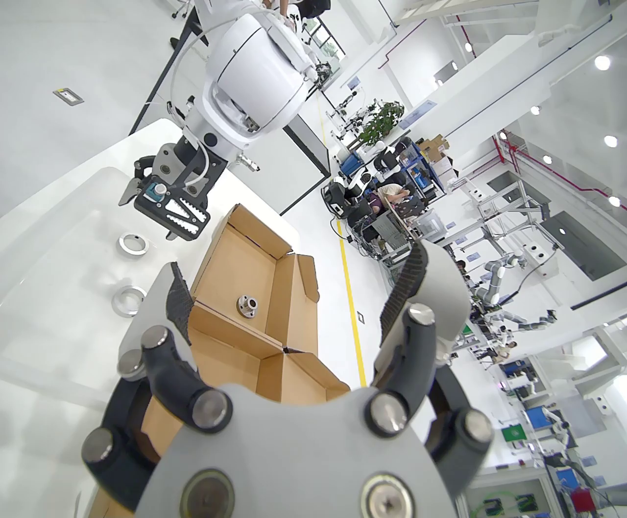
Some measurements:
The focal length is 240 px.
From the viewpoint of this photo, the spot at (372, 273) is 377cm away.
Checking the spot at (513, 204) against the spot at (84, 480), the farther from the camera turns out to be the spot at (513, 204).
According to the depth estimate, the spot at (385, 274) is 431cm from the camera.
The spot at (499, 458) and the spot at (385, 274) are 455cm apart.
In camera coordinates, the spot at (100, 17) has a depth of 209cm.
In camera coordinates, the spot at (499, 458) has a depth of 432cm.
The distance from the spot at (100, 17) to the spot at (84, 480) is 364cm.
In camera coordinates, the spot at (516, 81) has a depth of 367cm.
